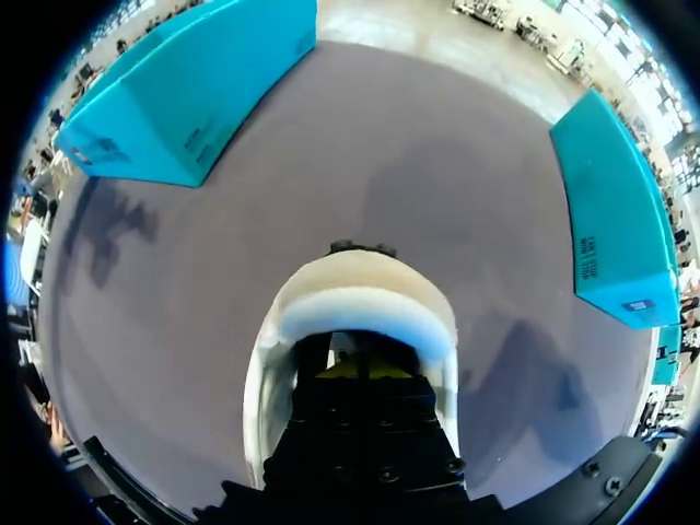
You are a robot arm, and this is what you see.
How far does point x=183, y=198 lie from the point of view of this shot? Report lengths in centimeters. 16.0cm
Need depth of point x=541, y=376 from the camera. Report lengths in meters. 0.164m
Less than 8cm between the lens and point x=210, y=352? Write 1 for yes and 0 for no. 0
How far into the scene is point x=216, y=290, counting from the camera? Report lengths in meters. 0.149m
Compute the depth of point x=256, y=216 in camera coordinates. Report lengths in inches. 6.5in
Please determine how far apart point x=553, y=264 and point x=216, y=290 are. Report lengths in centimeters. 32.5cm
